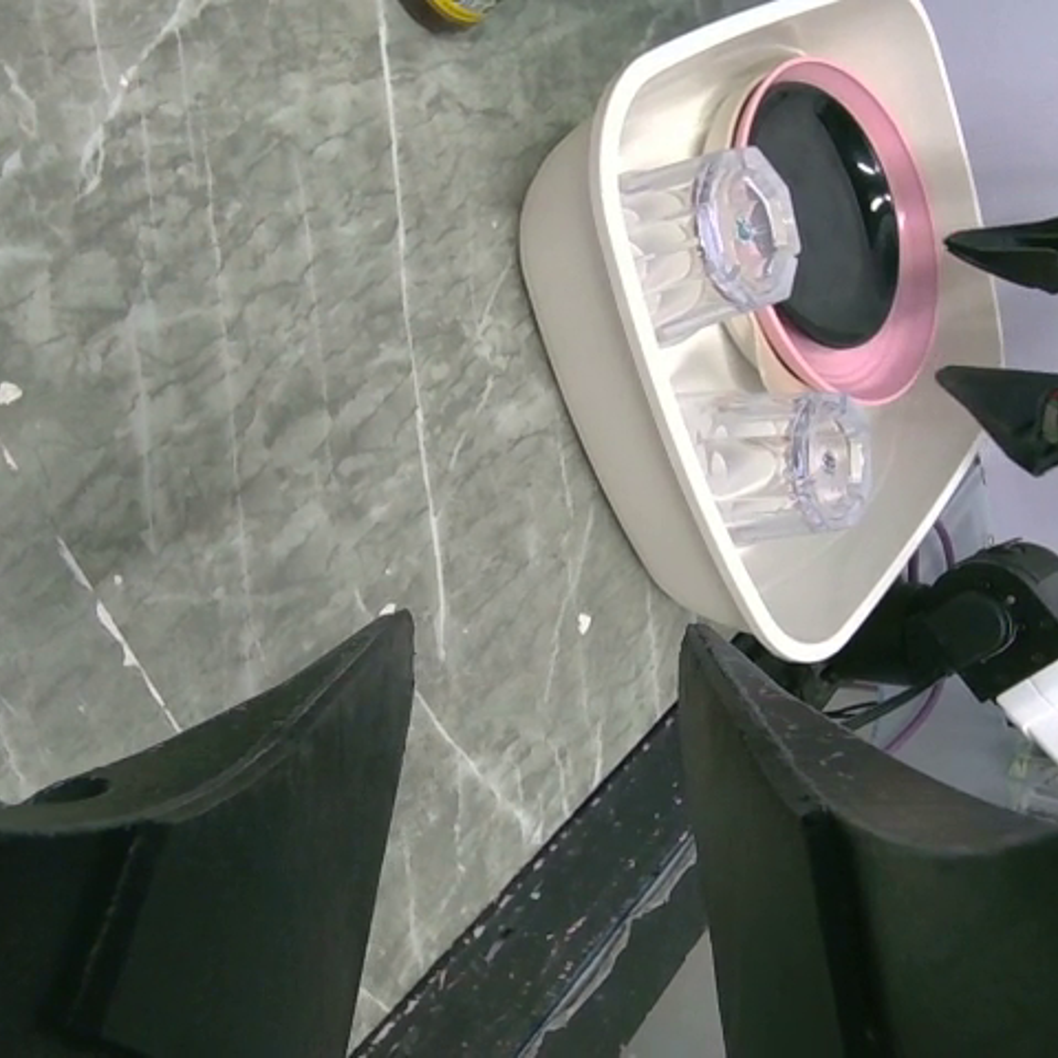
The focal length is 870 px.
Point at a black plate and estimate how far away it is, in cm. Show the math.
Location: (805, 133)
Endpoints: (807, 87), (851, 348)
Size in the image = sqrt((851 - 807)**2 + (348 - 87)**2) = 265 px
Physical size ~ 14.8 cm
Depth = focal length * physical size / size in the image = 870 * 14.8 / 265 = 48.6 cm
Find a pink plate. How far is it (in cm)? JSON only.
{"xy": [878, 369], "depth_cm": 52.4}
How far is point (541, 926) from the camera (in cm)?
38.0
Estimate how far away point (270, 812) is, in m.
0.08
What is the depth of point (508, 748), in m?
0.37
